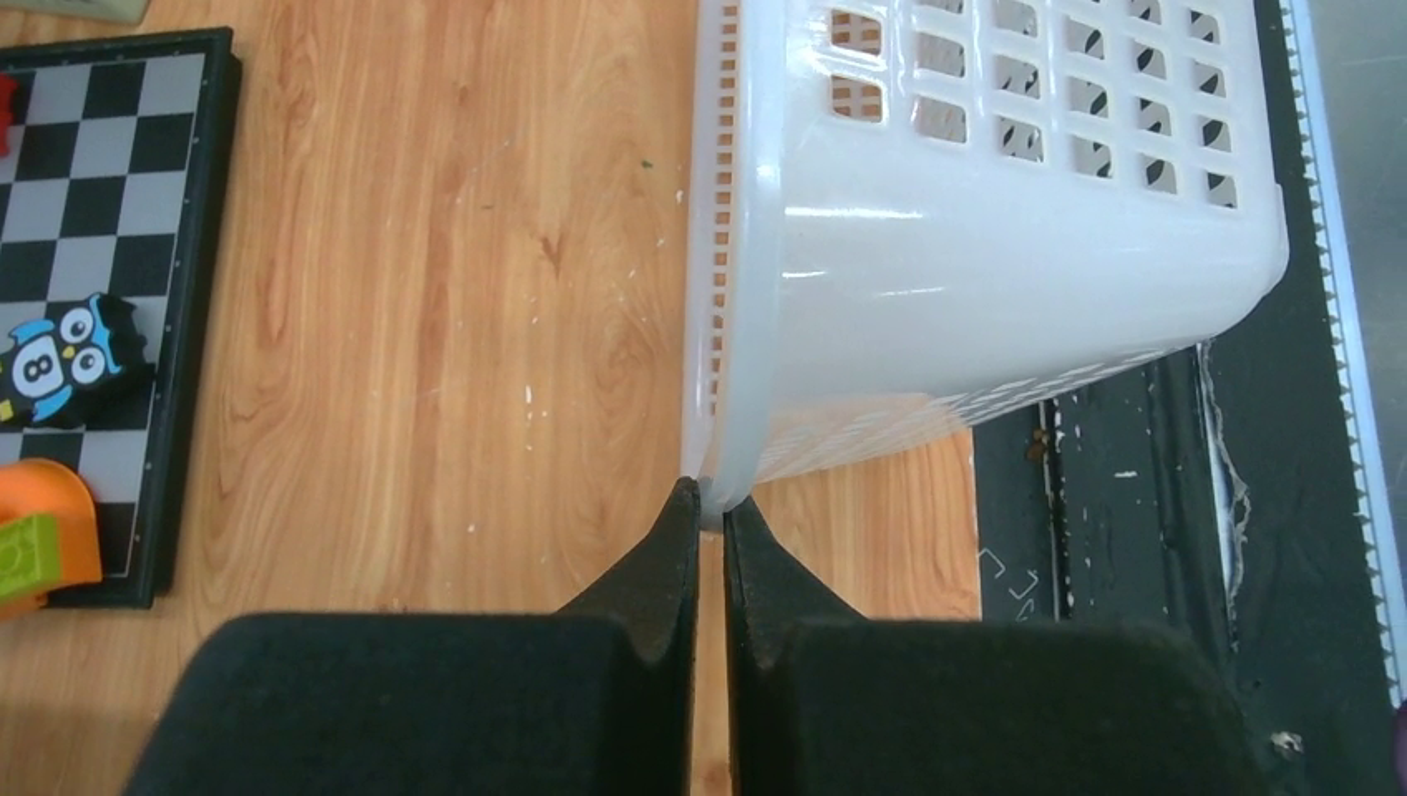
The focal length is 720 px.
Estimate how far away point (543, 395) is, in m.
0.354
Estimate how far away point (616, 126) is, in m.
0.376
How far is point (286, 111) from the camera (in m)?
0.406
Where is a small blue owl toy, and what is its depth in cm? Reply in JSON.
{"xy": [70, 364], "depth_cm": 34.8}
